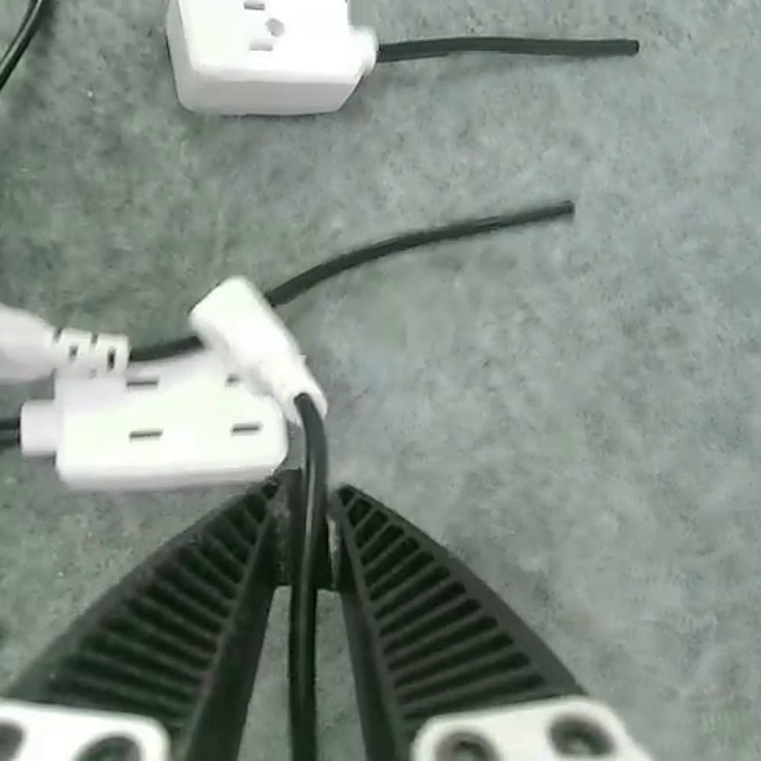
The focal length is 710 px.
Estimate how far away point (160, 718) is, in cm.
7.7
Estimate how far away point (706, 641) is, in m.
0.222
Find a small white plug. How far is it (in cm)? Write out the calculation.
Pixel: (237, 321)
Endpoints: (244, 377), (289, 332)
Size in pixels = √((289 - 244)² + (377 - 332)²) = 64 px
Actual size ≈ 1.4 cm
Depth = focal length · actual size / size in pixels = 710 · 1.4 / 64 = 15.5 cm
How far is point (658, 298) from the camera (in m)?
0.250
